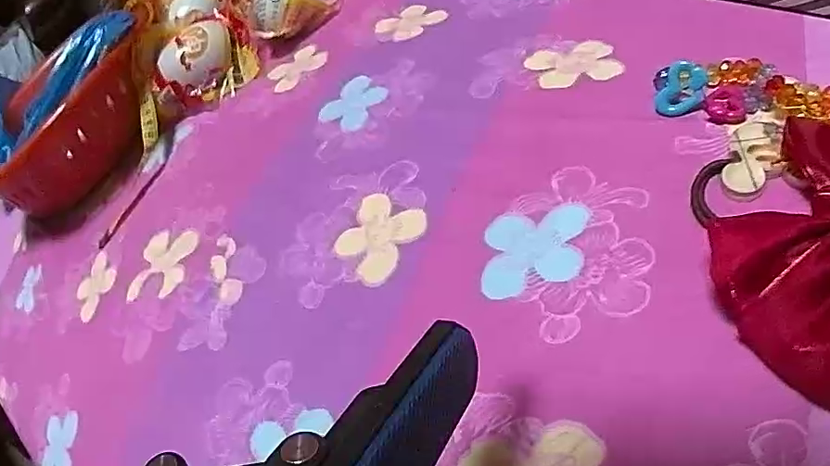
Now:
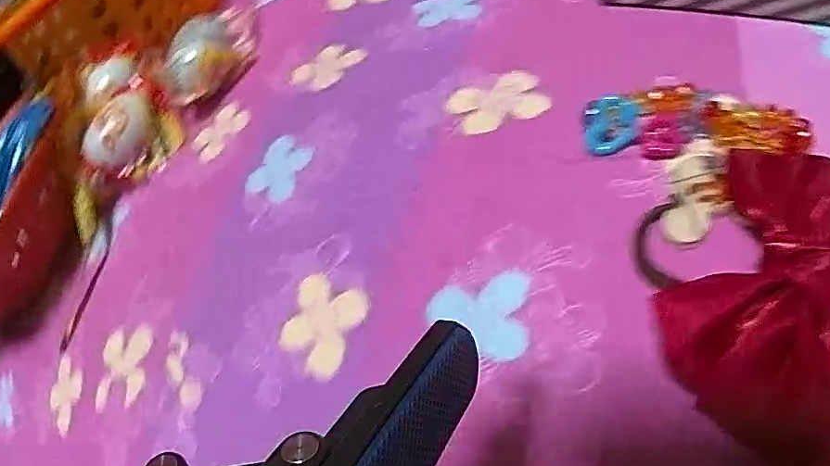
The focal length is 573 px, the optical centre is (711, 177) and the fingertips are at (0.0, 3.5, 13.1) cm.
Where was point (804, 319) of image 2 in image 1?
out of view
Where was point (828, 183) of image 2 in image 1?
out of view
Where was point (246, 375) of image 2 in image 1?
[290, 278]
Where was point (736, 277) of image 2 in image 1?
[785, 217]
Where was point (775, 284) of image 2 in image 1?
[822, 227]
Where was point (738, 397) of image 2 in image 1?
[779, 328]
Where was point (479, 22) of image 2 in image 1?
out of view
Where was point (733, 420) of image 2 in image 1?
[771, 349]
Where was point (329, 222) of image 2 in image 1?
[397, 151]
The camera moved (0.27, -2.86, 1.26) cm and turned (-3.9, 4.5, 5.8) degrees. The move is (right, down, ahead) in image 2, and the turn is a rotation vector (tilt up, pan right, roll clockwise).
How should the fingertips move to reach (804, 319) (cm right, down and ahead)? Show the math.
Same point in image 1: out of view, so can't triangulate
Depth ≈ 14.7 cm
Right of the camera ≈ 2.5 cm
Down from the camera ≈ 3.8 cm
Offset = (right, down, depth) − fingertips = (2.5, 3.8, 14.7) − (0.0, 3.5, 13.1) = (2.5, 0.3, 1.6) cm
If I closed now, would that point be between the fingertips? maybe
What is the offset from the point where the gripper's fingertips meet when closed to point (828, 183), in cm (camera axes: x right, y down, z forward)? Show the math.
Same point in image 1: out of view, so can't triangulate
Depth ≈ 17.3 cm
Right of the camera = (x − centre x) × depth / focal length = (828 − 711) × 17.3 / 573 = 3.5 cm
Down from the camera = (y − centre y) × depth / focal length = (183 − 177) × 17.3 / 573 = 0.2 cm
Offset = (right, down, depth) − fingertips = (3.5, 0.2, 17.3) − (0.0, 3.5, 13.1) = (3.5, -3.3, 4.2) cm
If I closed now, would that point be between the fingertips? no
